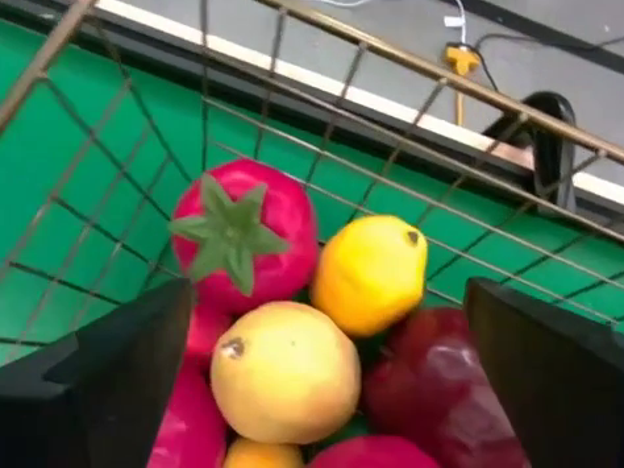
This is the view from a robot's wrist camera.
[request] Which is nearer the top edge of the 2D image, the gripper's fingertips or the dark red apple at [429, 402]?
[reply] the gripper's fingertips
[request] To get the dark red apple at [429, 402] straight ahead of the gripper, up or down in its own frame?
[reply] down
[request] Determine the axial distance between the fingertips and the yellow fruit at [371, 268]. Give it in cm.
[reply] approximately 6.7 cm
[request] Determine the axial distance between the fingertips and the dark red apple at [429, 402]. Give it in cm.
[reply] approximately 3.6 cm
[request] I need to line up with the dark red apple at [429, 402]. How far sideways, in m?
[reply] right: 0.040 m
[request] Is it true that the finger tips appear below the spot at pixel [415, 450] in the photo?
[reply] no
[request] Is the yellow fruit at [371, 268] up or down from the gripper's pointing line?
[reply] down
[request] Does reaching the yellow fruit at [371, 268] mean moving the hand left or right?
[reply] right
